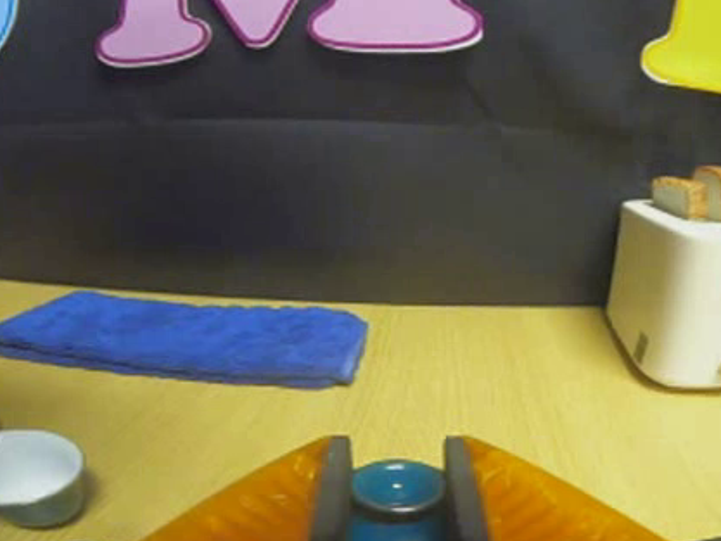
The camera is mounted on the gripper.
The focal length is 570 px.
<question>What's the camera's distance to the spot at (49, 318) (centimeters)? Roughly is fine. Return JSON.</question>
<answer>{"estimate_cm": 54}</answer>
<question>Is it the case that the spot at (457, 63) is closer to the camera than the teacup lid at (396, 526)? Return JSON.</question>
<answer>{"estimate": false}</answer>
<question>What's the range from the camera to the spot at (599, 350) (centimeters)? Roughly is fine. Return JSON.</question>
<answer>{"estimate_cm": 49}</answer>
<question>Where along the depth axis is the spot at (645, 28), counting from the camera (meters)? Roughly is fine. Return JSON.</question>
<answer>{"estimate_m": 0.46}</answer>
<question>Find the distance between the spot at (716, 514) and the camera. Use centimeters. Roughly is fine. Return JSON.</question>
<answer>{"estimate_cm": 24}</answer>
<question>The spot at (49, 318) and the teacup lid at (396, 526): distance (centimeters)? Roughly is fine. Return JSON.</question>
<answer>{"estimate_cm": 56}</answer>
